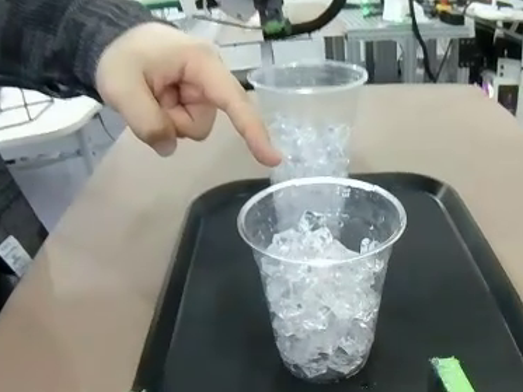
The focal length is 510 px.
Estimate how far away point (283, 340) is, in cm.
29.8
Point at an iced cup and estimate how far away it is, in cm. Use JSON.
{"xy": [318, 245], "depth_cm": 29.7}
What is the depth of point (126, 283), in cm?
41.8
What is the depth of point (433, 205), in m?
0.48
